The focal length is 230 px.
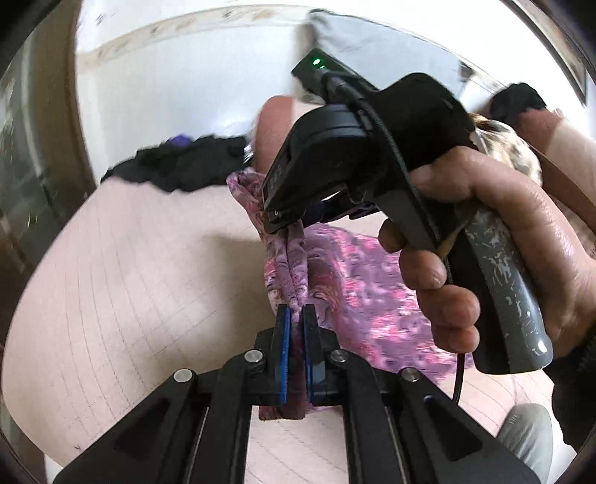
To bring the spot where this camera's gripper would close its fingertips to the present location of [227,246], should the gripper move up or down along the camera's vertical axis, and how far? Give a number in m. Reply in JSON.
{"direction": "up", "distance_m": 0.040}

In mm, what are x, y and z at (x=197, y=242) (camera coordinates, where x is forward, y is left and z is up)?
(389, 177, 13)

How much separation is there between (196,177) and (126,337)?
419 millimetres

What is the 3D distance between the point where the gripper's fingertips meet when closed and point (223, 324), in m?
0.19

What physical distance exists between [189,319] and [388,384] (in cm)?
28.6

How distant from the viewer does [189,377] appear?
0.06 meters

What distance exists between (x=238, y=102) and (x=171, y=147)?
367mm

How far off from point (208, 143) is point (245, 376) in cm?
61.2

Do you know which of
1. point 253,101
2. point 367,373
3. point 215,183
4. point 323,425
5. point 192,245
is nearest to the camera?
point 367,373

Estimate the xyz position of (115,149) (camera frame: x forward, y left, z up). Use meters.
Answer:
(0.773, 0.870, 0.483)

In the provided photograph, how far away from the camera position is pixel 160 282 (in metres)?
0.32

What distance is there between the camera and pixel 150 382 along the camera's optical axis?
0.20 meters

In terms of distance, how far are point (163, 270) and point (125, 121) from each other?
2.925 ft

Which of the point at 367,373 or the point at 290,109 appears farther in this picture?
the point at 290,109

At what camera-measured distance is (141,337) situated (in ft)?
0.80

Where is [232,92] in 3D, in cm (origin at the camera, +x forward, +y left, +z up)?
(69.2, 23.8, 58.6)

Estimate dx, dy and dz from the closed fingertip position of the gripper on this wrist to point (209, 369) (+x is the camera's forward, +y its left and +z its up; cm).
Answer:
(10.5, 10.3, -10.9)

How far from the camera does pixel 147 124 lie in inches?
28.62

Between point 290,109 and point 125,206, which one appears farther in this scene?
point 290,109

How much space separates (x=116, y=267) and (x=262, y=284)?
0.27 meters

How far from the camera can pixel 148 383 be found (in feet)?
0.67

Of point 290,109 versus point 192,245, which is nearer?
point 192,245

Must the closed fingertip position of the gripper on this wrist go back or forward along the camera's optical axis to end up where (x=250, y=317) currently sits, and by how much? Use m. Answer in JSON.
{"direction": "forward", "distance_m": 0.167}

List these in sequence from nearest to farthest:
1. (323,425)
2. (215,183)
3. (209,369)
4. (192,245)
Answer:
(323,425)
(209,369)
(192,245)
(215,183)

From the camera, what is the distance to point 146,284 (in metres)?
0.31

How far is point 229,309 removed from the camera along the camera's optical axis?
0.30 meters

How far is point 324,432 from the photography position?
0.644 feet
